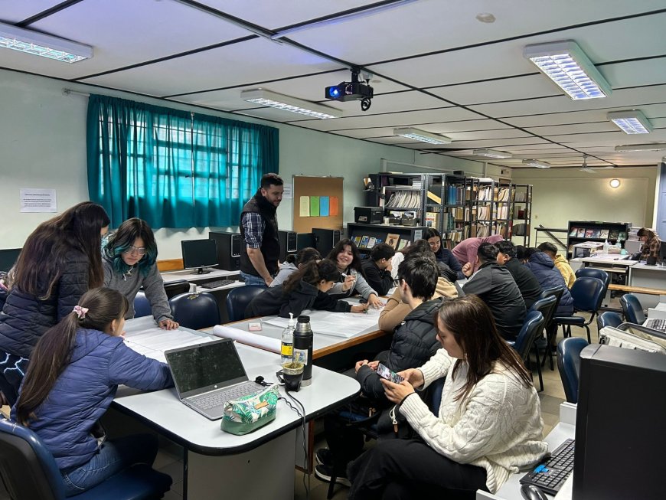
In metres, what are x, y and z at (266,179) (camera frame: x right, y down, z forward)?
(-0.56, -0.59, 4.07)

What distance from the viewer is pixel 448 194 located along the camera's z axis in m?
7.89

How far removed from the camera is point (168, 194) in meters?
5.20

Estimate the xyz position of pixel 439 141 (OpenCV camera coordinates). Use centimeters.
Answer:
(159, -163, 728)

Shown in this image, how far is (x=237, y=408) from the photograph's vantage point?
5.57 feet

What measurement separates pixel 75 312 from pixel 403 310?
5.89 feet

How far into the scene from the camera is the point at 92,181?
454 centimetres

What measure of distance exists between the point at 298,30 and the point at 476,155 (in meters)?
7.84

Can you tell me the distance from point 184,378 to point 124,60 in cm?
265

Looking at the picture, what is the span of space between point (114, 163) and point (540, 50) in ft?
12.5

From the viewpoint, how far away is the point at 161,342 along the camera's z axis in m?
2.61

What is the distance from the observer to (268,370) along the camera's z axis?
91.6 inches

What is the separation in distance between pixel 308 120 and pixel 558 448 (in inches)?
197

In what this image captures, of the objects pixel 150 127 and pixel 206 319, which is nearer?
pixel 206 319

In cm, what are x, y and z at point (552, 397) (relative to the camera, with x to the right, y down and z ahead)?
(187, 126, 414)

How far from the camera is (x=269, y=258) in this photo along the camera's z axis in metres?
4.28

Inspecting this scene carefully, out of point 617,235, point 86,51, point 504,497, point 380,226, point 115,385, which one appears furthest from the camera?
point 617,235

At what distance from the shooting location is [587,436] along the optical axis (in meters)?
0.95

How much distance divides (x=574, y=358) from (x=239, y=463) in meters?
1.63

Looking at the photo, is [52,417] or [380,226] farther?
[380,226]

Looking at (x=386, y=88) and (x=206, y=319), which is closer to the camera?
(x=206, y=319)

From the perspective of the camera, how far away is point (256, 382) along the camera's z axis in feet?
7.00

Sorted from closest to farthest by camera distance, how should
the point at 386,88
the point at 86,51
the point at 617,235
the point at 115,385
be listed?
the point at 115,385
the point at 86,51
the point at 386,88
the point at 617,235
